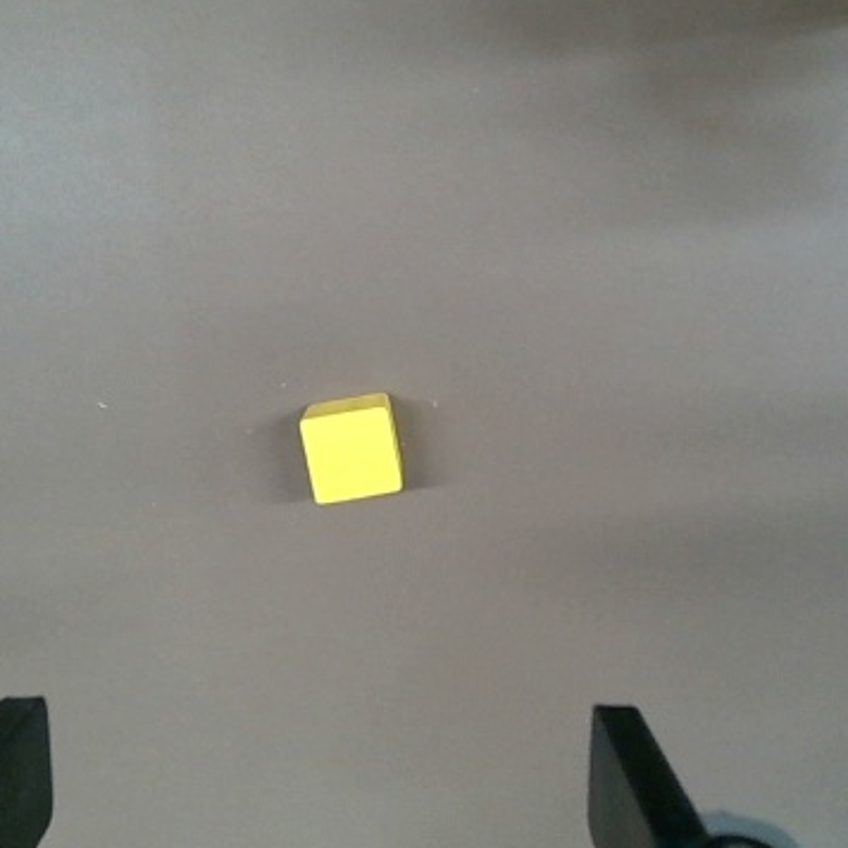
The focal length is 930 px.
is it lined up with the block within 0.03 m or not
1. No
2. Yes
2.
